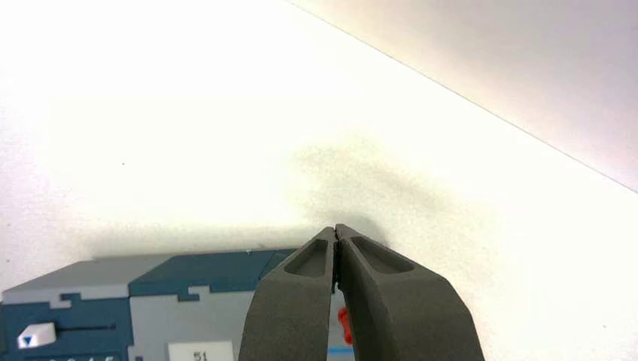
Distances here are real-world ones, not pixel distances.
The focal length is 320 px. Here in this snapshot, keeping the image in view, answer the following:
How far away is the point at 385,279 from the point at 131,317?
23.2cm

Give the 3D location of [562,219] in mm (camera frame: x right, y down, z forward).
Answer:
(236, 35, 301)

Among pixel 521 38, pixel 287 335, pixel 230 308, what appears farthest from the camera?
pixel 521 38

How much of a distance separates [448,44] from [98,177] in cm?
36.8

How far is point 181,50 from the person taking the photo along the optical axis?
312 mm

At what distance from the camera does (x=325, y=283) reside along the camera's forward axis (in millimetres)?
83

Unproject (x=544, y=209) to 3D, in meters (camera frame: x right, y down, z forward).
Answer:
(0.219, 0.026, 0.301)

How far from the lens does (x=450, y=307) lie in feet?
0.235

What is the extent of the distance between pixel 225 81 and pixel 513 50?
0.902ft

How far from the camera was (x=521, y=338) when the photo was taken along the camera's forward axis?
0.307 metres

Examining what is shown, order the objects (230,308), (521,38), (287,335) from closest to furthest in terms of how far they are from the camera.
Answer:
1. (287,335)
2. (230,308)
3. (521,38)

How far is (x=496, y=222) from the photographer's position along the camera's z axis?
0.996ft

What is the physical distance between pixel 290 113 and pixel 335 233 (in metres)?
0.199

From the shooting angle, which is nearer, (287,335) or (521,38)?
(287,335)

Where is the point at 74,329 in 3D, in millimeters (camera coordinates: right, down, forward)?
(-181, 112, 240)

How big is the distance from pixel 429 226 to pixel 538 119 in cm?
14.2

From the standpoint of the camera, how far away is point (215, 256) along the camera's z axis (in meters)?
0.305

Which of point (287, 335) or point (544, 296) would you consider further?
point (544, 296)

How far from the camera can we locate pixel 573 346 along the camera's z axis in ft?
0.999

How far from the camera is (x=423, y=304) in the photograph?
72 mm

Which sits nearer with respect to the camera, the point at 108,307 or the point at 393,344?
the point at 393,344

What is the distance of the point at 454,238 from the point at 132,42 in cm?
36.9

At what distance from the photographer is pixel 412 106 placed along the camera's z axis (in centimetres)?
30.4
